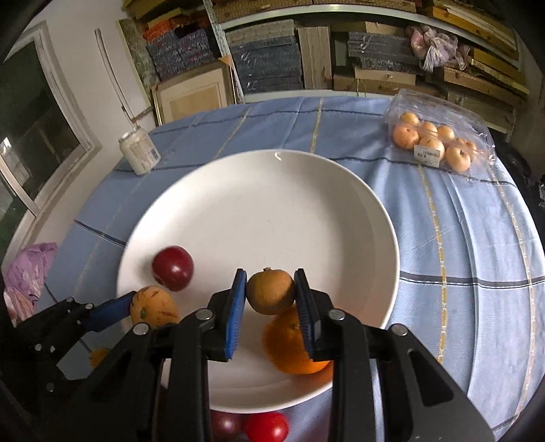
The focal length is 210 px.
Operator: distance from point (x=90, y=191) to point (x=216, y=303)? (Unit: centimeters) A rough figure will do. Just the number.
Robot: 141
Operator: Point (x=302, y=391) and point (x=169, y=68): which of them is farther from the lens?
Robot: point (x=169, y=68)
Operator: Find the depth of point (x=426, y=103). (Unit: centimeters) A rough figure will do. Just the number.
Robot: 22
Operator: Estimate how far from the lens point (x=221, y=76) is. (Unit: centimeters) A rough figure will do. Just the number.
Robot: 98
